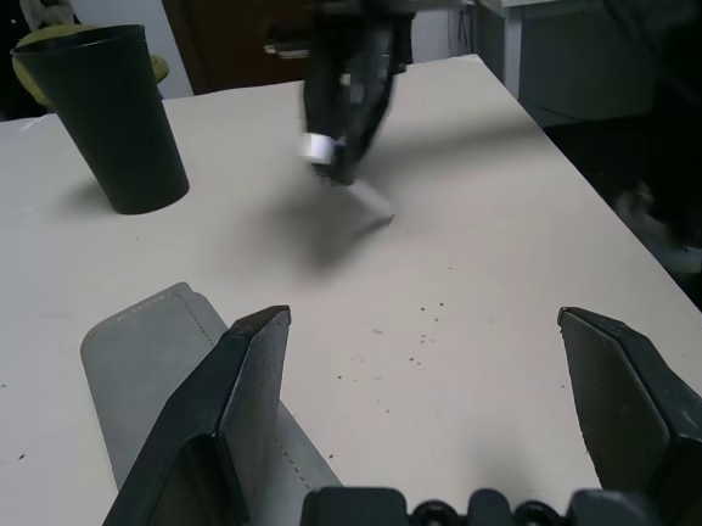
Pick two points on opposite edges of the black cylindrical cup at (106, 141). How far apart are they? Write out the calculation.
Physical span ~ 13.6 cm
Edges: (76, 35), (128, 213)
Span in the image = sqrt((128 - 76)**2 + (213 - 35)**2) = 185 px
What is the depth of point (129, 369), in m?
0.189
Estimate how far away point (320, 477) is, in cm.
14.8
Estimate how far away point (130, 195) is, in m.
0.361
